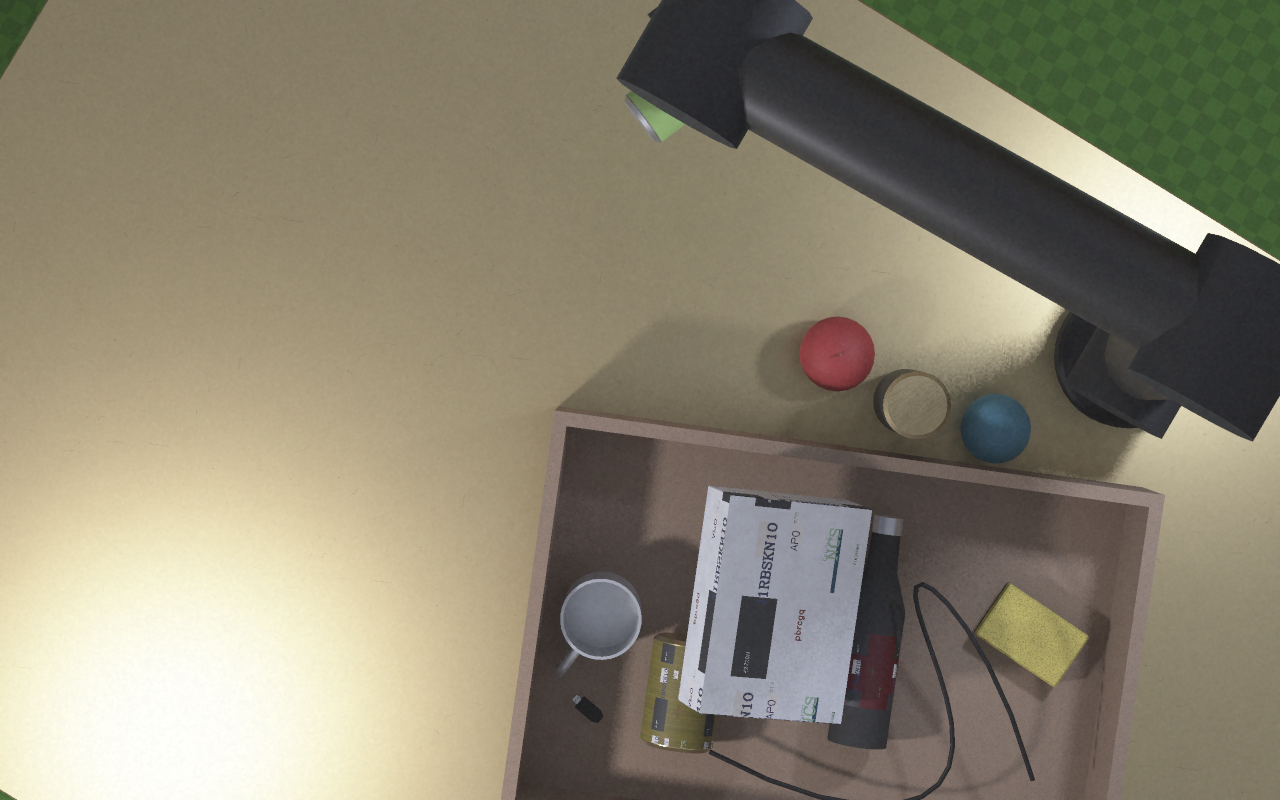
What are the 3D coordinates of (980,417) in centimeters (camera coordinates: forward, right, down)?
(269.8, 33.8, 1.7)

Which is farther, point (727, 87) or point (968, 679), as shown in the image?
point (968, 679)

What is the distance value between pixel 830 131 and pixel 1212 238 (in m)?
0.299

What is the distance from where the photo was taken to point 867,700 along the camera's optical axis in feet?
8.880

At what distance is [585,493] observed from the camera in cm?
276.0

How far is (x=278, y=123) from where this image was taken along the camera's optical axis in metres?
2.751

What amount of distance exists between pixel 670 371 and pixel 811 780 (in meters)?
0.441

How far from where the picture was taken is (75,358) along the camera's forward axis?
2.759 m

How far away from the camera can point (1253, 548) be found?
276.5 cm

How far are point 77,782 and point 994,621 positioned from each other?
37.32 inches

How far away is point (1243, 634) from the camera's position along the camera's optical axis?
2.768 m

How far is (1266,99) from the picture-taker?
11.106 ft

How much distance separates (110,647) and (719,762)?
0.632m

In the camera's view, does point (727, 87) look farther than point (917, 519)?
No

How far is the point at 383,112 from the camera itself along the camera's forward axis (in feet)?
9.025

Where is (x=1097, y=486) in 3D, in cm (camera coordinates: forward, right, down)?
(264.2, 44.5, 8.4)
